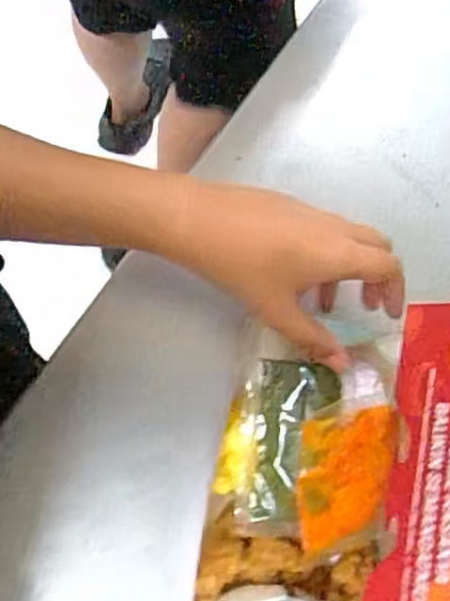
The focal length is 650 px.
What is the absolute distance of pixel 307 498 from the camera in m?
0.376

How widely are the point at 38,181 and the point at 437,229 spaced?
0.953 ft

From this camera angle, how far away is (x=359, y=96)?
47.0 cm

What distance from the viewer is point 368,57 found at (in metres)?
0.475

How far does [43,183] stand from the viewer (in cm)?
33.2

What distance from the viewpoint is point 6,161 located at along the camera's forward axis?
335 mm

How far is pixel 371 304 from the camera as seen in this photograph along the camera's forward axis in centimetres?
41.4

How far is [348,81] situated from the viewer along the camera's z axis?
18.48 inches

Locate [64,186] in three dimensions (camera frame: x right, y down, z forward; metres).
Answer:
(-0.081, -0.060, 0.331)

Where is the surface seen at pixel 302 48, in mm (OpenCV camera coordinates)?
(60, -195, 469)

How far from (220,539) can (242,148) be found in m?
0.254

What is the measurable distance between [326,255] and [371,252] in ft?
0.116

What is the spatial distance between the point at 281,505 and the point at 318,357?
0.085m

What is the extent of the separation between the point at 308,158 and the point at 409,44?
0.423 ft

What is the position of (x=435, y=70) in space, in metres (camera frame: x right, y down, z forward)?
(0.168, -0.185, 0.482)

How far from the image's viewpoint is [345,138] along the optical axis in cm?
46.9

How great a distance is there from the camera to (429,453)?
29.9cm
